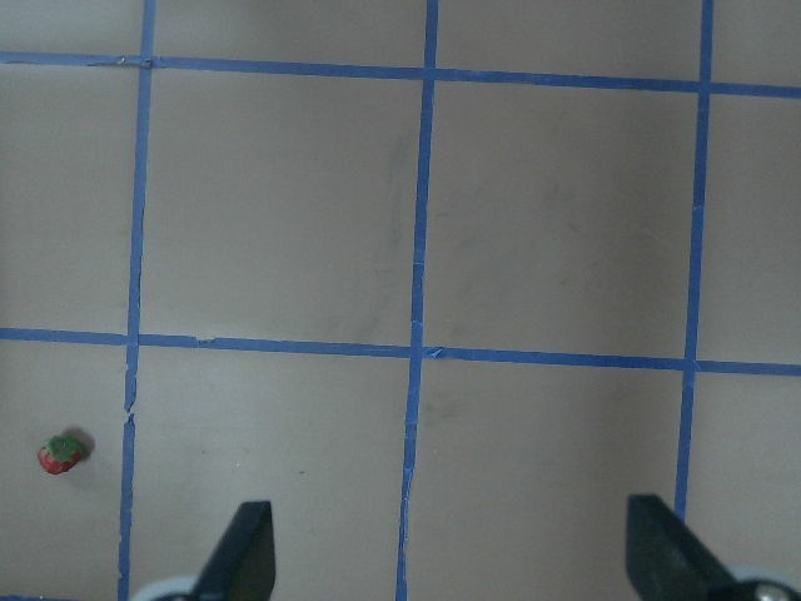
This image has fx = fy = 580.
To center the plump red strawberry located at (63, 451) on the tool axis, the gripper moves 0.298 m left and 0.099 m down.
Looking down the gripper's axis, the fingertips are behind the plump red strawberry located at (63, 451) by 0.309 m.
